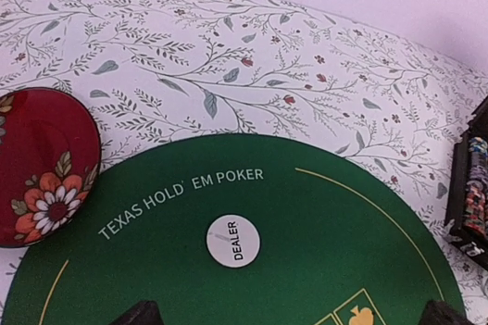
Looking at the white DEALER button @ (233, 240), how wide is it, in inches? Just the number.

1.8

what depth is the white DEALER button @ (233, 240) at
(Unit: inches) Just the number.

10.4

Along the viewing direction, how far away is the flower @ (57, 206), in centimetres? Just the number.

21.1

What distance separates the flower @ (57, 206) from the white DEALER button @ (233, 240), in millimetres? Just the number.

156

